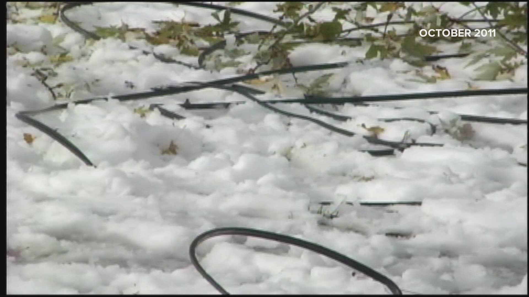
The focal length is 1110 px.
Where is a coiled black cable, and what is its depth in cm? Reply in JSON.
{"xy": [289, 242], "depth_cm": 232.0}
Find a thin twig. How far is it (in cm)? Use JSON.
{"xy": [43, 82], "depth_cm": 313.1}
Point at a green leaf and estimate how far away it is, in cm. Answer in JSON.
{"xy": [416, 47], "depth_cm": 334.3}
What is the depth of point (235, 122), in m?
2.913
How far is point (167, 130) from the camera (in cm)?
281.3
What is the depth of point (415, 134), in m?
2.841
